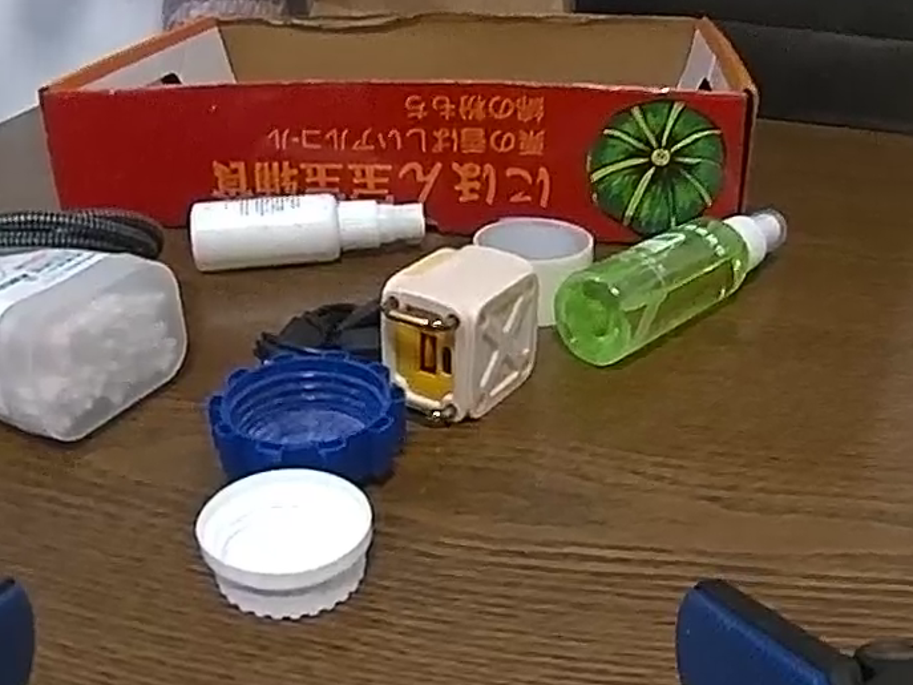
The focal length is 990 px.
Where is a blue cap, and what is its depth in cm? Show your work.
Pixel: (330, 411)
Edge pixels: (207, 413), (404, 418)
Size in pixels = sqrt((404 - 207)^2 + (418 - 413)^2) = 197 px
True size ≈ 5.3 cm
Distance from the camera = focal length * true size / size in pixels = 990 * 5.3 / 197 = 26.6 cm
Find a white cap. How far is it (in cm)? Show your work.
Pixel: (286, 536)
Edge pixels: (198, 543), (370, 543)
Size in pixels = 370 - 198 = 172 px
True size ≈ 4.0 cm
Distance from the camera = focal length * true size / size in pixels = 990 * 4.0 / 172 = 23.0 cm
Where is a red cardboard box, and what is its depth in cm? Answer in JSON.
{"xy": [618, 128], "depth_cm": 39.1}
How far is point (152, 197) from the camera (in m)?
0.460
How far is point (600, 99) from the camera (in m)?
0.388
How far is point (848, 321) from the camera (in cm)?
34.1
